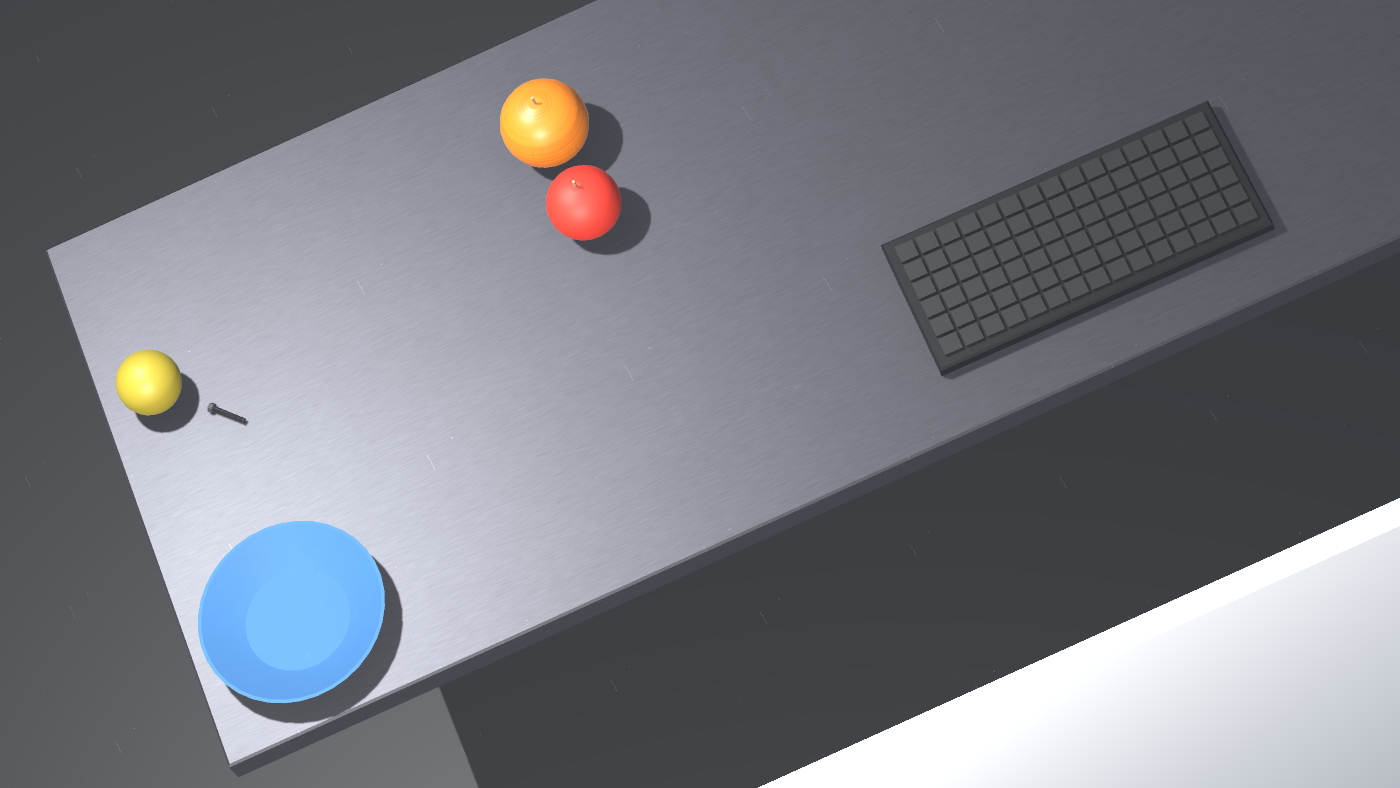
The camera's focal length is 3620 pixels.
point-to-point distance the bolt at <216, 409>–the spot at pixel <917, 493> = 1.03m
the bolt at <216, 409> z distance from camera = 3.12m
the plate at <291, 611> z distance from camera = 3.03m
